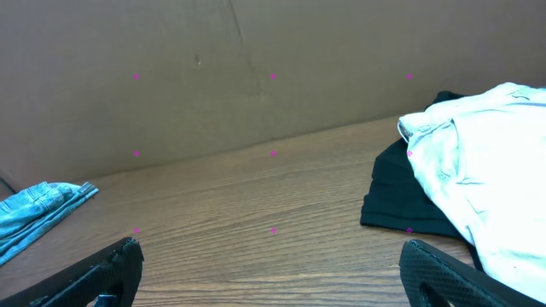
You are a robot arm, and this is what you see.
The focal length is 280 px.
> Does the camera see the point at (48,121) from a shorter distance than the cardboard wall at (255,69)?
No.
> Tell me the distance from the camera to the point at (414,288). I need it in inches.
3.4 inches or so.
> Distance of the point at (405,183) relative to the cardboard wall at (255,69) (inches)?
Roughly 14.2 inches.
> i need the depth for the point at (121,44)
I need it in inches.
Somewhere near 22.1 inches.
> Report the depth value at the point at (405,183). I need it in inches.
Approximately 14.8 inches.
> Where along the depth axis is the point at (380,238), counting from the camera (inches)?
It's roughly 12.5 inches from the lens.
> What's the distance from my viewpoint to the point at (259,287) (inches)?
I'd estimate 12.1 inches.
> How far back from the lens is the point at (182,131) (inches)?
The depth is 26.2 inches.
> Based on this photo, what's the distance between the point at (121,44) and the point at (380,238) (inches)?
Close to 23.2 inches.
